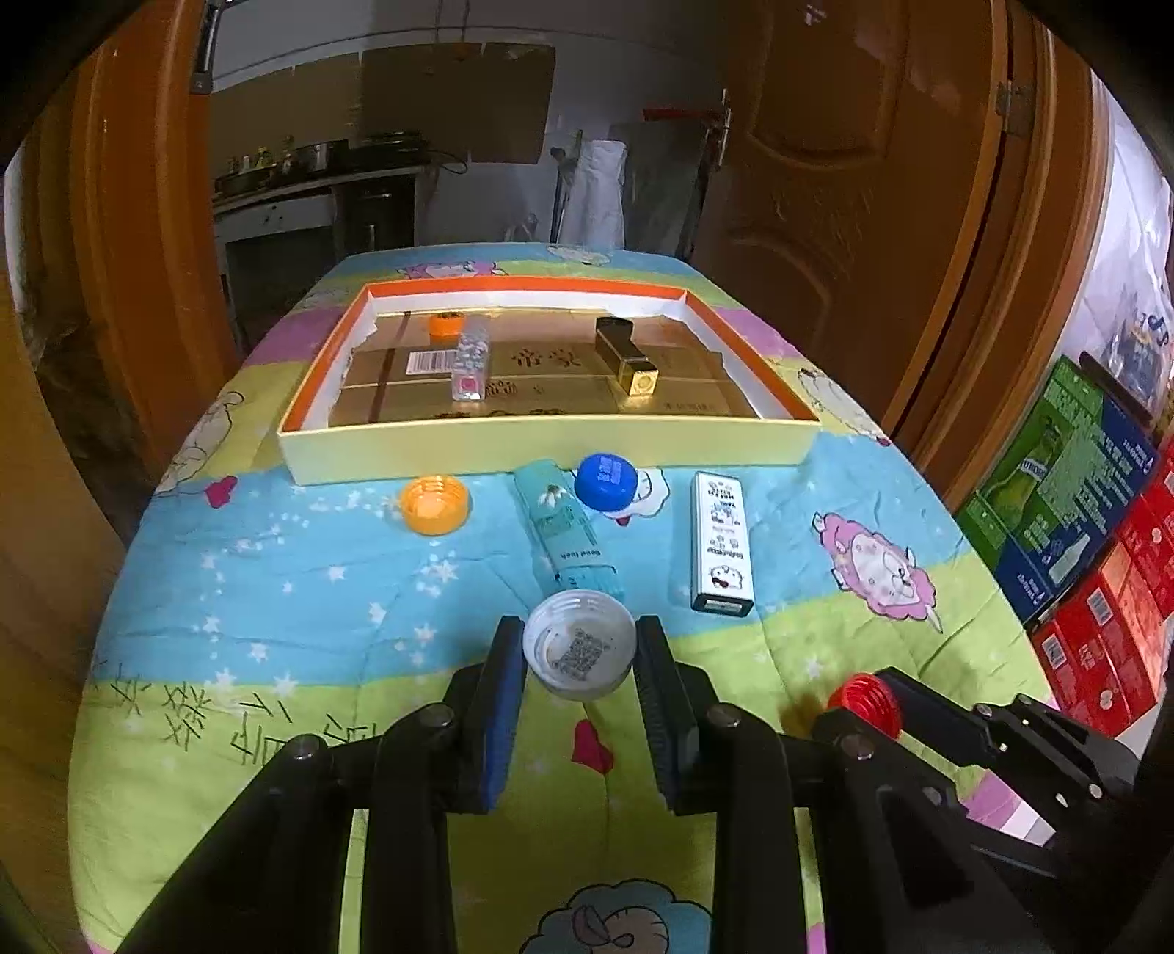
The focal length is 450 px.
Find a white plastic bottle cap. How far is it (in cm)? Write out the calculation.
Position in the image: (579, 644)
Edges: (563, 699), (594, 590)
Size in pixels = sqrt((594 - 563)^2 + (699 - 590)^2) = 113 px
Real size: about 3.1 cm
Depth = focal length * real size / size in pixels = 450 * 3.1 / 113 = 12.3 cm
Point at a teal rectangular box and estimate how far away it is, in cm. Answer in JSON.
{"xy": [560, 531], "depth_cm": 18.9}
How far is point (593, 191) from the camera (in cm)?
125.0
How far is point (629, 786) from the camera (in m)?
0.13
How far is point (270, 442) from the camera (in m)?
0.22
